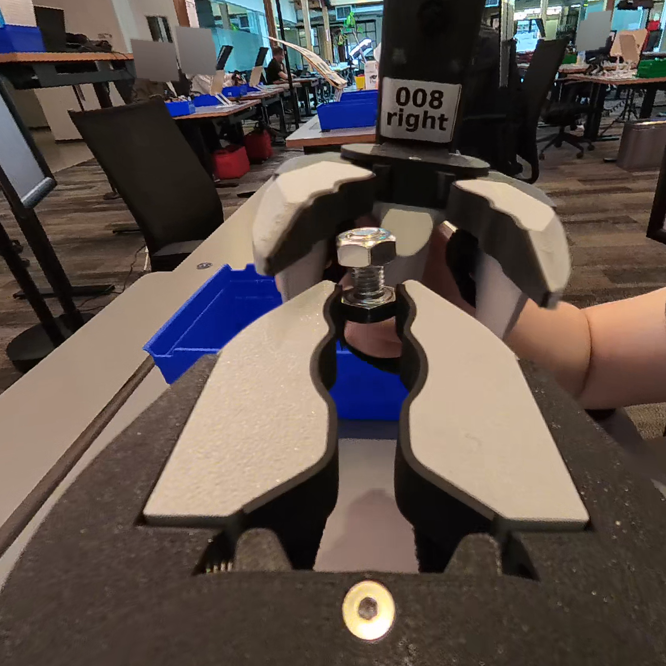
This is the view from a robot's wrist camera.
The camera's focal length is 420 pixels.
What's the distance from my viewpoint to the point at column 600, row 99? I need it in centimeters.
402 centimeters
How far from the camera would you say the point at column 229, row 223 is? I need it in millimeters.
1237 millimeters
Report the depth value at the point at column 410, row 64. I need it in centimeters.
19 centimeters
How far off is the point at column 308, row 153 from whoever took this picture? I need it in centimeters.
198 centimeters
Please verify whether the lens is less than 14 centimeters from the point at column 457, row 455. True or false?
true
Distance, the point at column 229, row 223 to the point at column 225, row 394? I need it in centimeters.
123 centimeters
